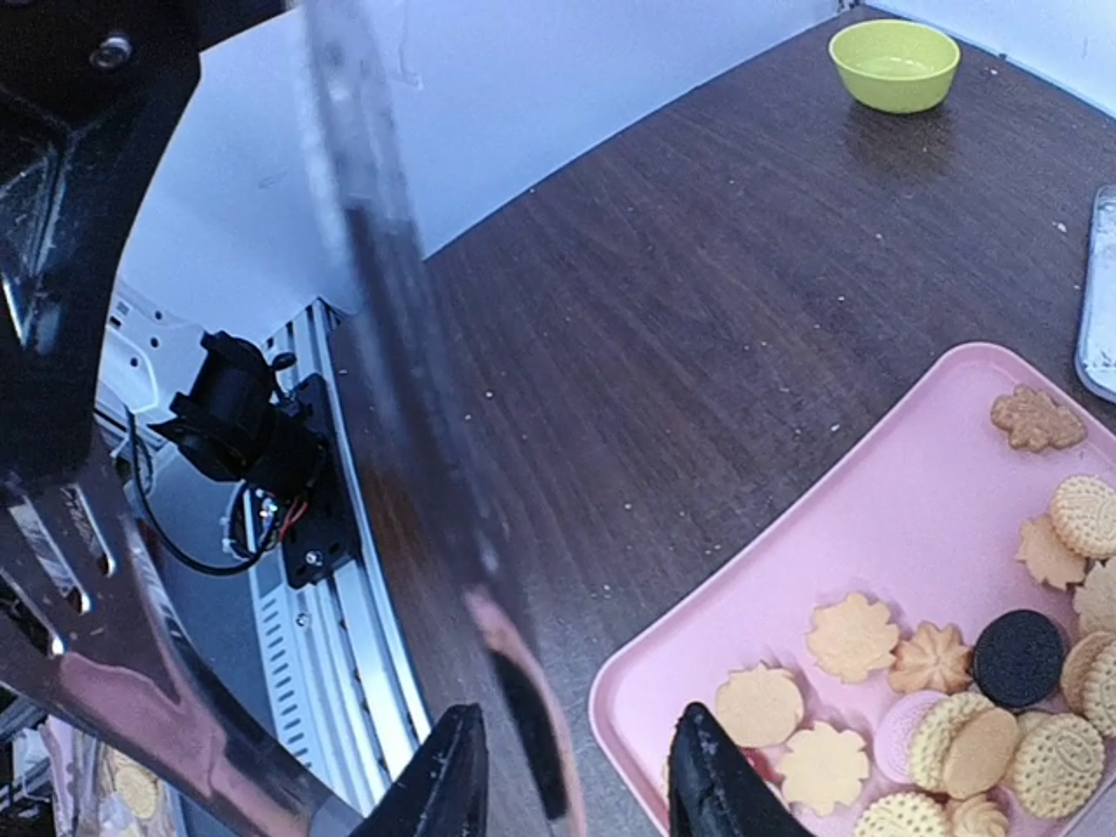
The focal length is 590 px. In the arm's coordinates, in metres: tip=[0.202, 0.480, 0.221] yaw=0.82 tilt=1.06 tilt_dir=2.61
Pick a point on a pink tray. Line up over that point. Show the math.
Pink tray: pixel (916, 515)
Spot straight below the gripper: (736, 748)
Gap right in the picture ≈ 0.109 m
Gap up in the picture ≈ 0.097 m
Picture right, in the arm's axes = (cos(yaw), sin(yaw)) = (cos(0.82), sin(0.82)) = (0.682, 0.731)
Picture up, in the arm's axes = (-sin(yaw), cos(yaw)) = (-0.731, 0.682)
Move = gap right × picture right + gap up × picture up = 0.109 × (0.682, 0.731) + 0.097 × (-0.731, 0.682) = (0.003, 0.146) m
New position = tip + move = (0.202, 0.480) + (0.003, 0.146) = (0.205, 0.626) m
Length of the move = √(0.003² + 0.146²) = 0.146 m
Lined up already (within 0.02 m)? 0.146 ≥ 0.02, so no
